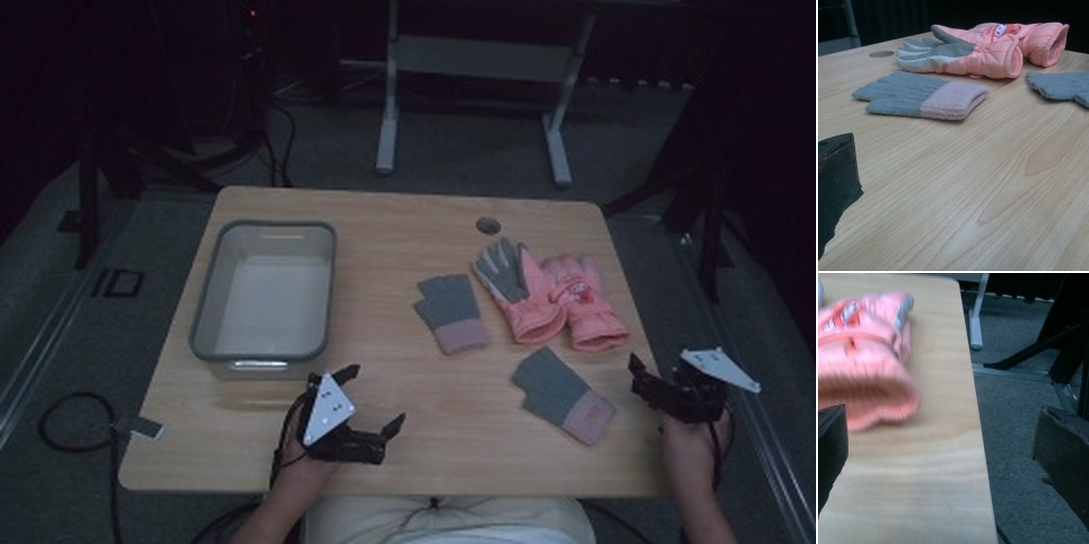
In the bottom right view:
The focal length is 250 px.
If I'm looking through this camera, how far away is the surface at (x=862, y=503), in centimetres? 14.1 centimetres
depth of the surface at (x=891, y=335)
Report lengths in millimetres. 180 millimetres
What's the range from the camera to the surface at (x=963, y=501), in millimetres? 155 millimetres
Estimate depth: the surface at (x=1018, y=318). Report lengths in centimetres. 182.7 centimetres
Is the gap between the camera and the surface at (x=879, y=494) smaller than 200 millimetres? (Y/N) Y
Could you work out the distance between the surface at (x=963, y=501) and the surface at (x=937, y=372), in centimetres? 12.9 centimetres
